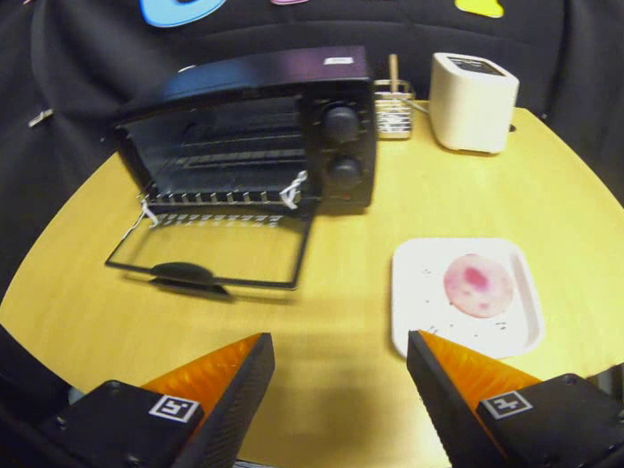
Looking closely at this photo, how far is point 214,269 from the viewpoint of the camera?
0.331 metres

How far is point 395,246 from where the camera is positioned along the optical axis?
0.316 meters

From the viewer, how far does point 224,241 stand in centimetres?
36.0

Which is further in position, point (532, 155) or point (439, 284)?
point (532, 155)

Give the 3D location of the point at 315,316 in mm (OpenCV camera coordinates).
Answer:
(2, 92, 275)

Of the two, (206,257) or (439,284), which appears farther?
(206,257)

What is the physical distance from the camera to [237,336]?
27.1 cm

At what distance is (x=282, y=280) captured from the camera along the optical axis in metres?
0.310

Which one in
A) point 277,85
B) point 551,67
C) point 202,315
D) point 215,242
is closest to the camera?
point 277,85

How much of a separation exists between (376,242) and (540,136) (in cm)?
48.8

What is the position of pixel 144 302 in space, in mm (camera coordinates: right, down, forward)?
(-210, 99, 315)

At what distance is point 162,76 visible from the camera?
672mm

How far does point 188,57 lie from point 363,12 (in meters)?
0.498

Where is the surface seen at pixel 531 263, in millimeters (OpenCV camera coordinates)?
(242, 43, 261)

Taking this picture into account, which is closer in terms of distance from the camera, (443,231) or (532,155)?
(443,231)

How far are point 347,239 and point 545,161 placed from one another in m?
0.404

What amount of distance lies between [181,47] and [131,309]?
0.772m

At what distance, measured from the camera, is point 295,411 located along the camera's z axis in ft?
0.689

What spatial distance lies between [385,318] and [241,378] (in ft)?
0.610

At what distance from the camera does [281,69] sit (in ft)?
0.883

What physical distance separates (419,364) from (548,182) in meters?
0.425

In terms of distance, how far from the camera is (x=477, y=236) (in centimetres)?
30.4

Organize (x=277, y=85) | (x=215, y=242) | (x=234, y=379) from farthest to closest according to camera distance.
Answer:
1. (x=215, y=242)
2. (x=277, y=85)
3. (x=234, y=379)
